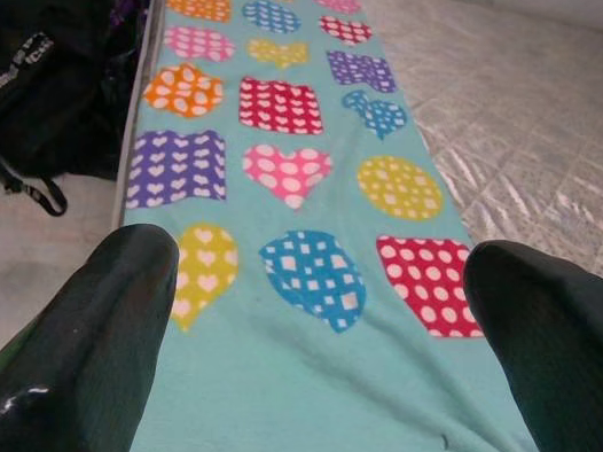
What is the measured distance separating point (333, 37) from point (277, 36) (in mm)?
137

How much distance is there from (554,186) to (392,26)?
590 mm

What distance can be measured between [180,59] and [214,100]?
0.120 metres

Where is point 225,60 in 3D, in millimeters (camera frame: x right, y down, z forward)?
(-132, -290, 824)

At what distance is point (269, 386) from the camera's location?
433mm

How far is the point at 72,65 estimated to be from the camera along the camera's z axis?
1.029m

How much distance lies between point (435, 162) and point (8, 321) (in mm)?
809

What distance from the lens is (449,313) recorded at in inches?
21.91

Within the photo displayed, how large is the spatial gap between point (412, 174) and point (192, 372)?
0.466m

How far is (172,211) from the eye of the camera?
0.541m

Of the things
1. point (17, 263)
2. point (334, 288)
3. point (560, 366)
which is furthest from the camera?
point (17, 263)

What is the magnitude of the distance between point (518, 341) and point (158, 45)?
0.836 metres

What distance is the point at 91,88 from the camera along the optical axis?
1023mm

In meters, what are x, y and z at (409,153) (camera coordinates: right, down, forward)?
(0.181, -0.120, 0.778)

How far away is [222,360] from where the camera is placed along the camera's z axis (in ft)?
1.431

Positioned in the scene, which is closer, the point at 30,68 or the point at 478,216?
the point at 478,216

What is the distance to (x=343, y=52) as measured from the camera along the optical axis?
0.980 meters

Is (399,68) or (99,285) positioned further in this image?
(399,68)

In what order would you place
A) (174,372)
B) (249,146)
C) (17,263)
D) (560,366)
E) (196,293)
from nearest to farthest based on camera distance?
(560,366)
(174,372)
(196,293)
(249,146)
(17,263)

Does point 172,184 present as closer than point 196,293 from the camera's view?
No

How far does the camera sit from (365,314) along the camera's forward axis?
517mm

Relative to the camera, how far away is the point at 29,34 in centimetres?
105.2

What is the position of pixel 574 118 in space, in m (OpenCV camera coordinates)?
(0.622, -0.243, 1.068)
